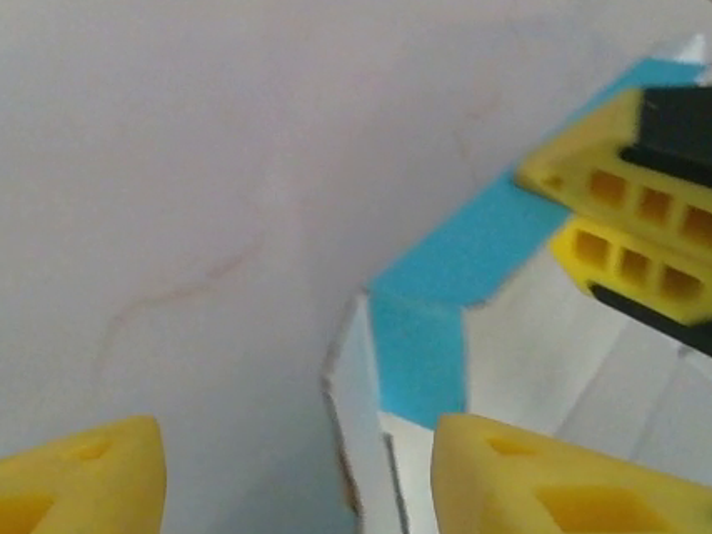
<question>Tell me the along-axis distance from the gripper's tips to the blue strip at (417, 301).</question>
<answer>6 cm.</answer>
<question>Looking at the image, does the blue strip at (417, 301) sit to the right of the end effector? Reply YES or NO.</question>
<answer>YES.</answer>
